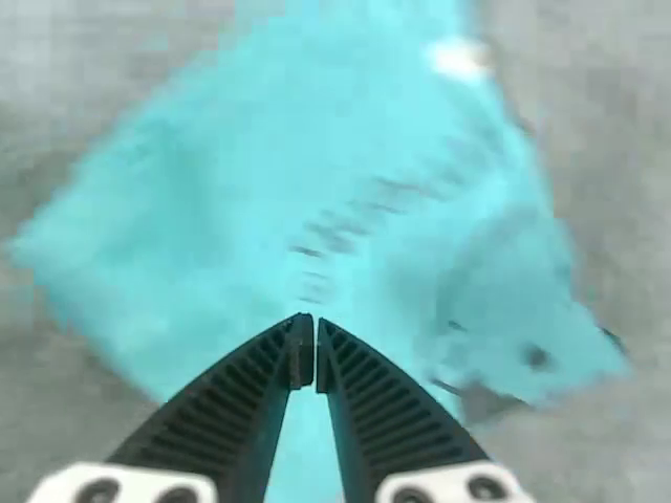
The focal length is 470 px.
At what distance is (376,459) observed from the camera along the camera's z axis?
83 mm

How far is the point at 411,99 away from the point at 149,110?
8.9 cm

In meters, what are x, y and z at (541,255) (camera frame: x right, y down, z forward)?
(0.075, 0.001, 0.181)

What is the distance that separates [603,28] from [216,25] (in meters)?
0.127

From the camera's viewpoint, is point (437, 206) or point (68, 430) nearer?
point (437, 206)

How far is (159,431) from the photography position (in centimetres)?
8.6

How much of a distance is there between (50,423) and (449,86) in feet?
0.681

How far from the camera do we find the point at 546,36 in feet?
0.514

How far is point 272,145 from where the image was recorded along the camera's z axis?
6.50 inches

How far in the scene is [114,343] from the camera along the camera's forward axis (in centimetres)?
18.8

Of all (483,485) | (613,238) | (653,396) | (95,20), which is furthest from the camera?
(653,396)

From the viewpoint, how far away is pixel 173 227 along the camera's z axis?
17.4 cm

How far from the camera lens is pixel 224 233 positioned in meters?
0.175

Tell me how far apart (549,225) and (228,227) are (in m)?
0.120

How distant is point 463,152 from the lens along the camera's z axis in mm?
168

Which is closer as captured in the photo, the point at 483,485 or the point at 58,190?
the point at 483,485

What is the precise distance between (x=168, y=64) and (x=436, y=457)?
0.143 metres

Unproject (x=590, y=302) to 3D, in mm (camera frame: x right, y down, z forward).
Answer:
(97, 20, 188)

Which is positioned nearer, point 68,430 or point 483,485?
point 483,485

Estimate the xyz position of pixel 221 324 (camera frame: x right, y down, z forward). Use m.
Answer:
(-0.049, 0.029, 0.187)

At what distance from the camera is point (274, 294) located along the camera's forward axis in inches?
7.23

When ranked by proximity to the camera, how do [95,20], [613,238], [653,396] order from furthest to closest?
[653,396]
[613,238]
[95,20]

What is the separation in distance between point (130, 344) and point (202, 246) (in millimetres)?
52
